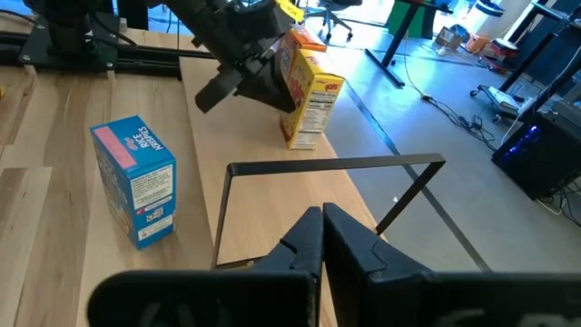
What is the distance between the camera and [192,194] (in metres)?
0.384

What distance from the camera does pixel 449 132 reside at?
2.552 metres

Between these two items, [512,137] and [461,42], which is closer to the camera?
[512,137]

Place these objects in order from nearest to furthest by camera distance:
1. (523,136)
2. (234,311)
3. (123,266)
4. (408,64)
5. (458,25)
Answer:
(234,311) → (123,266) → (523,136) → (408,64) → (458,25)

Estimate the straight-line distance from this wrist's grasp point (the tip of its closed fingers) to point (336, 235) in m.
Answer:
0.028

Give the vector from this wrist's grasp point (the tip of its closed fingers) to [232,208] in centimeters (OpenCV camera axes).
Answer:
(-8.1, 3.2, 22.3)

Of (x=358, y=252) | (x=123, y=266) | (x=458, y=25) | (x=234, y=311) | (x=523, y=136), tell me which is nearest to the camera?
(x=234, y=311)

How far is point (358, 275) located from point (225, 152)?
1.135 feet

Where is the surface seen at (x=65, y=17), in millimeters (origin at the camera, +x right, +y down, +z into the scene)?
(-341, -216, 433)

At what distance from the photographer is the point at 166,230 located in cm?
32.6

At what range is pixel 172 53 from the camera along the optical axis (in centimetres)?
57.1

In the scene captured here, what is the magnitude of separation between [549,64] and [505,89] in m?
0.499

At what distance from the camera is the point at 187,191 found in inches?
15.24

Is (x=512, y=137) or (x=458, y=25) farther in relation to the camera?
(x=458, y=25)

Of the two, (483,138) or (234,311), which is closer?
(234,311)

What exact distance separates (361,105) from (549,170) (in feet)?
4.668

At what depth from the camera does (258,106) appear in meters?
0.483

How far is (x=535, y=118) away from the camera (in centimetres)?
215.6

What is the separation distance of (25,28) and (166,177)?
19.97 inches

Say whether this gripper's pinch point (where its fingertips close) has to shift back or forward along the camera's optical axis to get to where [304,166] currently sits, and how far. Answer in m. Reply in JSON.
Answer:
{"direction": "forward", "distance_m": 0.102}

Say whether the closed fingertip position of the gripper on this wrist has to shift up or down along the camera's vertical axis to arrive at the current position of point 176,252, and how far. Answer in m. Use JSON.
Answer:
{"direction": "down", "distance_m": 0.081}

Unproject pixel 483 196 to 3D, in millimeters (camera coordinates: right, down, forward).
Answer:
(1297, 230, 2017)

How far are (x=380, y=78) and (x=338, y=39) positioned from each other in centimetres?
85.9

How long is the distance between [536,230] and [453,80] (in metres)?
2.143

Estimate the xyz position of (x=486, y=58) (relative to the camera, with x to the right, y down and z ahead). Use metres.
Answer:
(2.911, -1.597, 4.452)

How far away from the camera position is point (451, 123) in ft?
8.819

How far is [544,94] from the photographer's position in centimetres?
258.4
